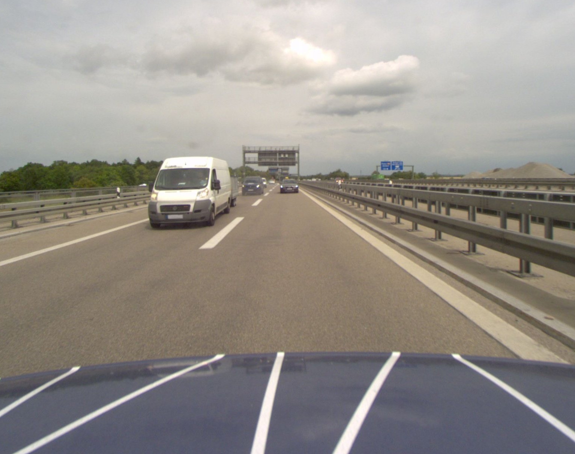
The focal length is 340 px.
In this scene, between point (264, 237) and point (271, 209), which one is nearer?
point (264, 237)

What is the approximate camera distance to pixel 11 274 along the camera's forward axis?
654 centimetres

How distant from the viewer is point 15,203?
12.4m

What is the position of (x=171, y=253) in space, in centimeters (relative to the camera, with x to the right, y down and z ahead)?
(-265, 59, 786)

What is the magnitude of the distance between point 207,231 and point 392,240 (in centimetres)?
571

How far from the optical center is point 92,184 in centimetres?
6782

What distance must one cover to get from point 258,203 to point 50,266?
15.8 meters

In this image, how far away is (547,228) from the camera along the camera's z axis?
405 cm

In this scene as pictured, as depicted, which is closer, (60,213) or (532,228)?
(532,228)

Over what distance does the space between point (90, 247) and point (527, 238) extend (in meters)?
11.4

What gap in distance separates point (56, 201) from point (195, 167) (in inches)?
296

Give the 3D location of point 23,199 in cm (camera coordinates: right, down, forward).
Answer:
(-1009, -108, 1281)

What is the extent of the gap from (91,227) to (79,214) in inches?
168

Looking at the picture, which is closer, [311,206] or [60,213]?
[60,213]

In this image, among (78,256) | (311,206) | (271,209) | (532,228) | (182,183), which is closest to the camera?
(532,228)

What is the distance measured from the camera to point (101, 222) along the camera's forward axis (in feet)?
46.1

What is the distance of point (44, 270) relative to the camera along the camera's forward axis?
6.73 metres

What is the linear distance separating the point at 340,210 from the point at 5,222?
1255 cm

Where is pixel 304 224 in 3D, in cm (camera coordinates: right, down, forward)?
(60, -13, 1226)

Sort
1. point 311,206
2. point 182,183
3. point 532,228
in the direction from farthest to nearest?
1. point 311,206
2. point 182,183
3. point 532,228

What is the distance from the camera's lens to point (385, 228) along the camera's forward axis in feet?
33.8

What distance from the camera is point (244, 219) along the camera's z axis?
1390 centimetres

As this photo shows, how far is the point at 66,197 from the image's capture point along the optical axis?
15.3 meters
